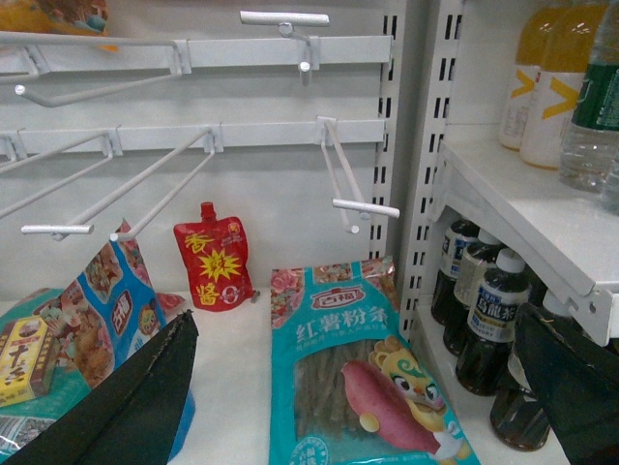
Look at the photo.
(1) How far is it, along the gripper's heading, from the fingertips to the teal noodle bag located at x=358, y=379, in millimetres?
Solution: 214 millimetres more.
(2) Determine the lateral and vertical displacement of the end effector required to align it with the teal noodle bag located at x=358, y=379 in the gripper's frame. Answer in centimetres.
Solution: Move 3.6 centimetres right and 27.5 centimetres down.
